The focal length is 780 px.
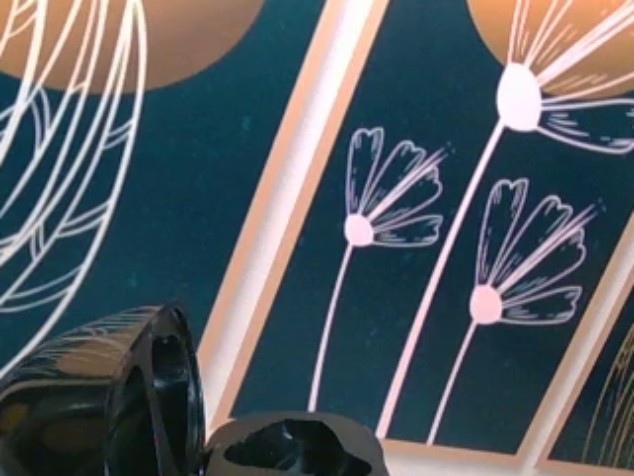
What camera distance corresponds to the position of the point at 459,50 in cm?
56.8

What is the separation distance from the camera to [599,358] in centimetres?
74.4

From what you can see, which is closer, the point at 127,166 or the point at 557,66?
the point at 127,166

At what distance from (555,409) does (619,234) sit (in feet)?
0.577

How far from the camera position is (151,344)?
84 millimetres

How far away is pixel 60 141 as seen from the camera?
466 millimetres

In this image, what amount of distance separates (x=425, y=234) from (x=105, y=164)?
0.828 ft

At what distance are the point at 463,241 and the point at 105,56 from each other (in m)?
0.312

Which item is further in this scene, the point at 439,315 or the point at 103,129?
the point at 439,315

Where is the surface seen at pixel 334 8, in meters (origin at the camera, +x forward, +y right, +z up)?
(0.516, 0.011, 0.149)

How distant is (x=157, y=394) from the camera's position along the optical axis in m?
0.084

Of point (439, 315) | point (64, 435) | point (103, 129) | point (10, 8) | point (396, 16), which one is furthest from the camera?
point (439, 315)

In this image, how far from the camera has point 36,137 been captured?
46.0 cm

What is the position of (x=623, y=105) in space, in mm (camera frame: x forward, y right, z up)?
(653, 251, 108)

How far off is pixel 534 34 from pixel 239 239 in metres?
0.268

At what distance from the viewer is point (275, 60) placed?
510 millimetres

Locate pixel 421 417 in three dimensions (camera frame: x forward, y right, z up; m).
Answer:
(0.670, 0.089, -0.154)

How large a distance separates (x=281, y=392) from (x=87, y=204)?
8.38 inches

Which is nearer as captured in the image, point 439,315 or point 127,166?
point 127,166

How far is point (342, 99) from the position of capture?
540 millimetres

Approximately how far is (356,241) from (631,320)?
0.323 m

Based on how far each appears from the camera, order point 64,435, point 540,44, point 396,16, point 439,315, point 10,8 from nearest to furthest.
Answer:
point 64,435, point 10,8, point 396,16, point 540,44, point 439,315

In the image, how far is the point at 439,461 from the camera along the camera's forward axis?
0.696m
